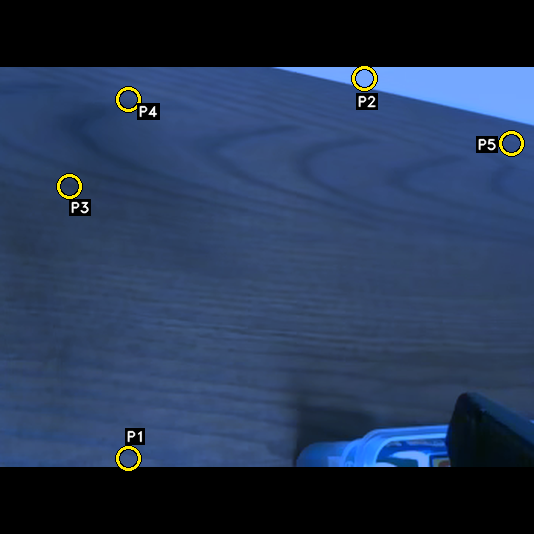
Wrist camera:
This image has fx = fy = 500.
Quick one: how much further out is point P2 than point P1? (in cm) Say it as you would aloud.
twenty centimetres
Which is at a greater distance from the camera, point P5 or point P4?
point P5
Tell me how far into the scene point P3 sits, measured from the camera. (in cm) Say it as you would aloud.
thirty-five centimetres
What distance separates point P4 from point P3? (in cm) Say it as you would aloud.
ten centimetres
